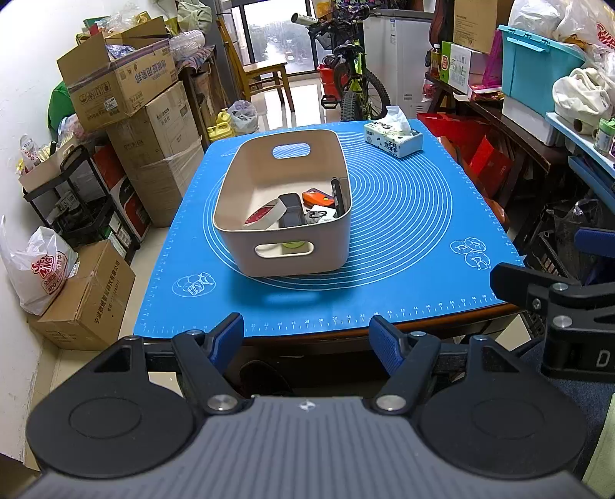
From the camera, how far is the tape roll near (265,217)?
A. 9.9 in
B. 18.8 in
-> B
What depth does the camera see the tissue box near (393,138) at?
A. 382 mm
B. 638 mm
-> B
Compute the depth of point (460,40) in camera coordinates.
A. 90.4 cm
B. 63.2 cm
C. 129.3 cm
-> A
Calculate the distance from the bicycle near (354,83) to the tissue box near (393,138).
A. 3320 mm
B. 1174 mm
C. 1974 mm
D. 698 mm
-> D
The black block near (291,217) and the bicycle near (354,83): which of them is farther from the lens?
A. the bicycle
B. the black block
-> A
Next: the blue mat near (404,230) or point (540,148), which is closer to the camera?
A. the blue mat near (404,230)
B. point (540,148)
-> A
